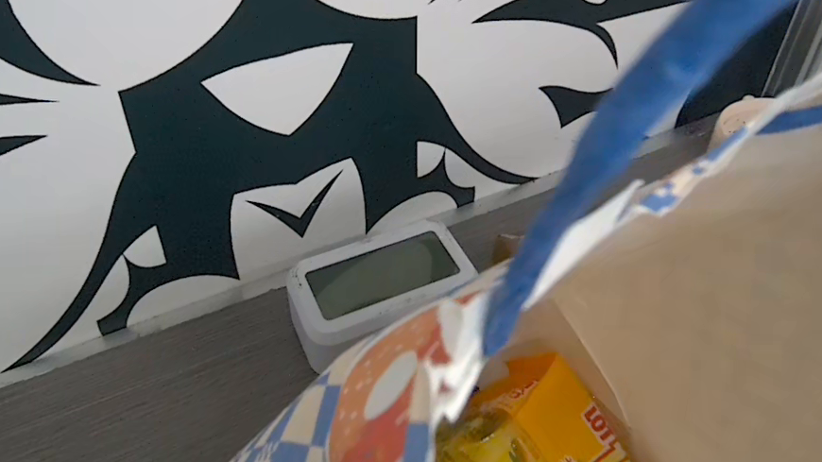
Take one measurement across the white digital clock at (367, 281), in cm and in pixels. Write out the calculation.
Actual size ≈ 14.3 cm
Endpoints: (294, 327), (448, 232)
Size in pixels = √((448 − 294)² + (327 − 232)²) = 181 px
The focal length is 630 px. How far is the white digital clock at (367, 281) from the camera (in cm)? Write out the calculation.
Depth = focal length × actual size ÷ size in pixels = 630 × 14.3 ÷ 181 = 49.8 cm
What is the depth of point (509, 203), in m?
0.611
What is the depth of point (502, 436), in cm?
26.1
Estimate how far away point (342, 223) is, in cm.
59.2
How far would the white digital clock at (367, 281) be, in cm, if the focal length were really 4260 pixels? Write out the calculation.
Depth = focal length × actual size ÷ size in pixels = 4260 × 14.3 ÷ 181 = 336.6 cm
